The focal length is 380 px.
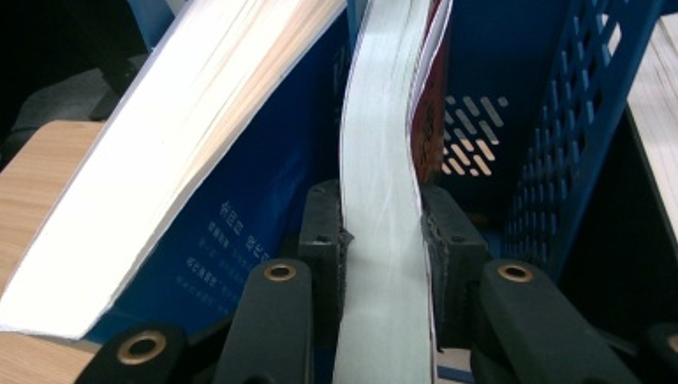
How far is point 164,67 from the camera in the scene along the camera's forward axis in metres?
0.136

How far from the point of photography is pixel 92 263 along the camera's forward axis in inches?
3.70

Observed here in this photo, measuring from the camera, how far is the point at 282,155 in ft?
0.472

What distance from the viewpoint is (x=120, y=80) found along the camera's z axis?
4.984ft

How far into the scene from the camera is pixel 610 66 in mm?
121

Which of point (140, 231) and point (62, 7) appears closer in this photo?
point (140, 231)

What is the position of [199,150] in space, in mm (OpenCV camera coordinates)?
(-40, -12, 109)

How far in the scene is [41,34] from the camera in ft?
4.461

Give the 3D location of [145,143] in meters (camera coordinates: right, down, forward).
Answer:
(-0.058, -0.015, 0.115)

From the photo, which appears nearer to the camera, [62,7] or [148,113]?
[148,113]

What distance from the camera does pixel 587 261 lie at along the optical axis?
153 mm

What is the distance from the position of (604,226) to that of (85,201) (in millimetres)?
171

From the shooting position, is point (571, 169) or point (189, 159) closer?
point (189, 159)

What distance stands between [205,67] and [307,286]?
97 mm

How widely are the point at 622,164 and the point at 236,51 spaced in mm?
137

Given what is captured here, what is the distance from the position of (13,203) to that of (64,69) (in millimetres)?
1292

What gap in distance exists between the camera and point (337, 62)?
0.505ft

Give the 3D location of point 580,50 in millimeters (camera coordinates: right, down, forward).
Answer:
(101, -59, 157)

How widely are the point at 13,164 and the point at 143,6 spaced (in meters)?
0.530

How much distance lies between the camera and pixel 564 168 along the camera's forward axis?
0.162m

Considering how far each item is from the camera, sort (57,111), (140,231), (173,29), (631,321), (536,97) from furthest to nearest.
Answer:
1. (57,111)
2. (536,97)
3. (173,29)
4. (631,321)
5. (140,231)

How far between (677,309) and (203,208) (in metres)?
0.128

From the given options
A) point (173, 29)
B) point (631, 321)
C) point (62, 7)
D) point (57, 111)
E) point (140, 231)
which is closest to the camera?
point (140, 231)
